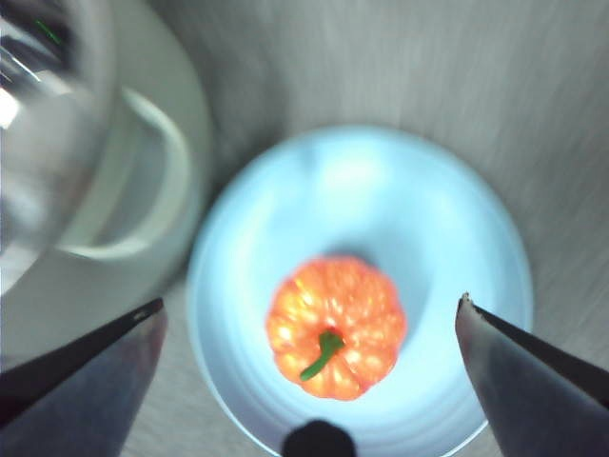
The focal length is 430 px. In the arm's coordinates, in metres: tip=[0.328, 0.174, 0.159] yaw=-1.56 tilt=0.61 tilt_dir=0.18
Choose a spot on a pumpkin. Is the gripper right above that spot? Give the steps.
Pumpkin: pixel (334, 324)
Where the gripper would land: (331, 317)
Offset right in the image ≈ 0.001 m
Offset up in the image ≈ -0.003 m
Image right, in the arm's axes = (cos(yaw), sin(yaw)) = (cos(-1.56), sin(-1.56)) = (0.011, -1.000)
Image up, in the arm's axes = (-sin(yaw), cos(yaw)) = (1.000, 0.011)
Move = offset right · image right + offset up · image up = 0.001 · (0.011, -1.000) + (-0.003) · (1.000, 0.011) = (-0.003, -0.001) m
Target = tip + move = (0.328, 0.174) + (-0.003, -0.001) = (0.325, 0.173) m
Length of the move = √((-0.003)² + (-0.001)²) = 0.003 m
Lined up (within 0.02 m)? 0.003 < 0.02, so yes
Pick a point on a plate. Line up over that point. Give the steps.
Plate: pixel (381, 190)
Where the gripper would land: (331, 317)
Offset right in the image ≈ 0.030 m
Offset up in the image ≈ 0.083 m
Image right, in the arm's axes = (cos(yaw), sin(yaw)) = (cos(-1.56), sin(-1.56)) = (0.011, -1.000)
Image up, in the arm's axes = (-sin(yaw), cos(yaw)) = (1.000, 0.011)
Move = offset right · image right + offset up · image up = 0.030 · (0.011, -1.000) + 0.083 · (1.000, 0.011) = (0.083, -0.029) m
Target = tip + move = (0.328, 0.174) + (0.083, -0.029) = (0.411, 0.145) m
Length of the move = √(0.083² + (-0.029)²) = 0.088 m
Lined up before moving (within 0.02 m)? 0.088 ≥ 0.02, so no
